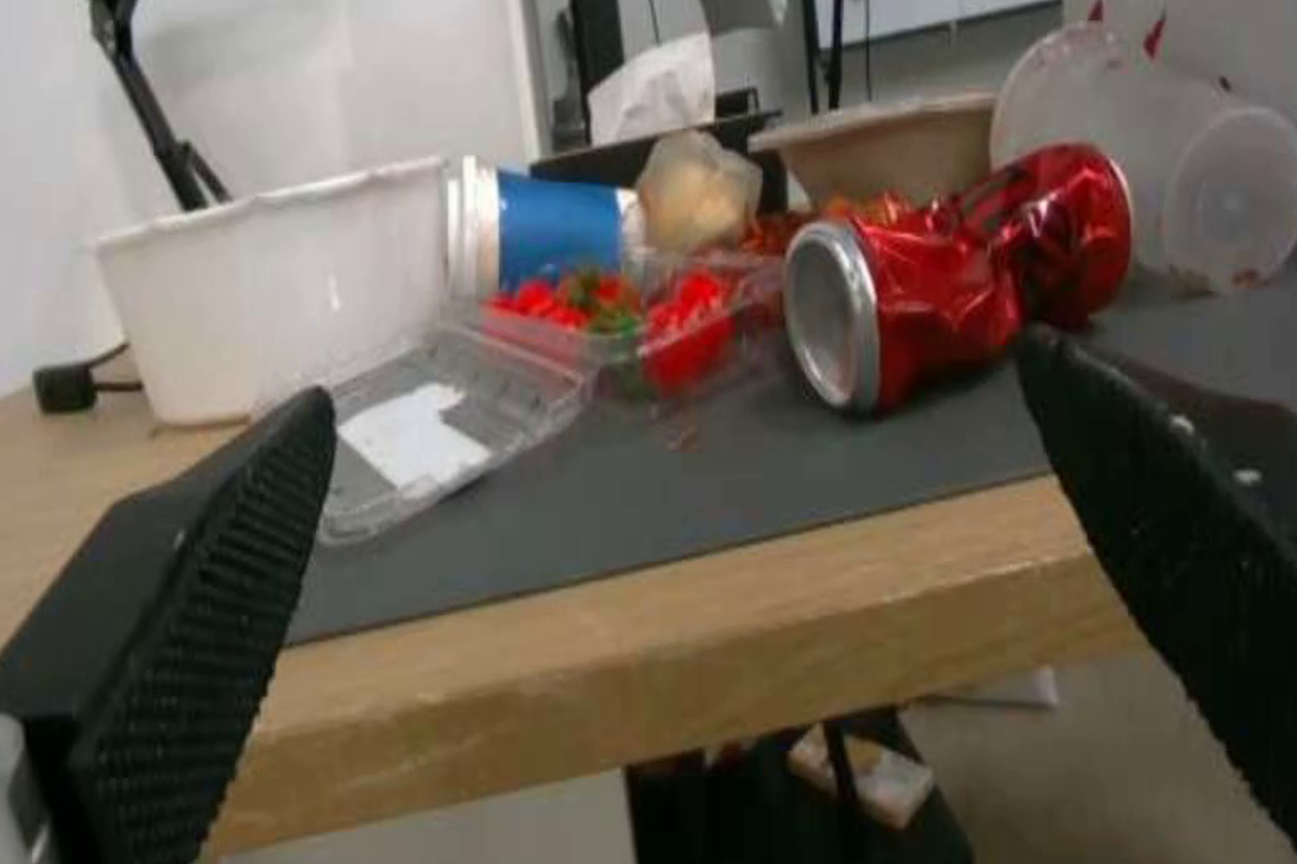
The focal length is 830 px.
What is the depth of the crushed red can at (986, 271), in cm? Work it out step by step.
Real size ≈ 13.2 cm
Opposite edges: (788, 335), (1131, 225)
Apparent size = √((1131 - 788)² + (335 - 225)²) = 360 px
Depth = focal length × real size / apparent size = 830 × 13.2 / 360 = 30.4 cm
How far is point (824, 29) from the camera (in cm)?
265.6
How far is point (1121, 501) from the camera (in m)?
0.10
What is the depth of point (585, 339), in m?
0.33
